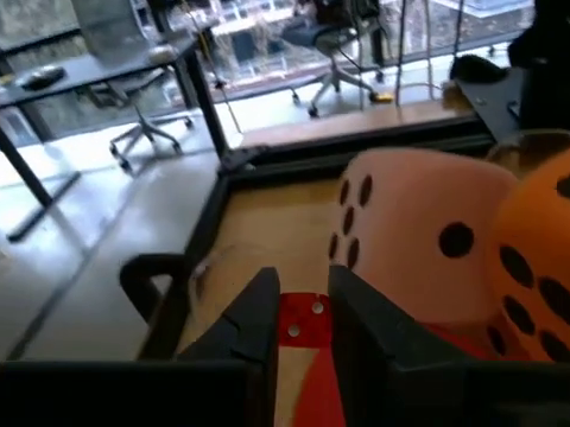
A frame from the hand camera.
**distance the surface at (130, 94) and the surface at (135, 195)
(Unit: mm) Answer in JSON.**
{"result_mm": 707}

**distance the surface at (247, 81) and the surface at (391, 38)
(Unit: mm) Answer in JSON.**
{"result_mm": 1108}

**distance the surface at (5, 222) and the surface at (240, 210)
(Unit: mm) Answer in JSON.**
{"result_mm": 2737}

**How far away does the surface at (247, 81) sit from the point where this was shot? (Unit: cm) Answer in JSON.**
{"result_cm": 308.3}

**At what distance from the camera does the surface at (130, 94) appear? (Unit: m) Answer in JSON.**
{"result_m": 2.520}

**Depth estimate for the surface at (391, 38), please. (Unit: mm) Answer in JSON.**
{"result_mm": 2711}

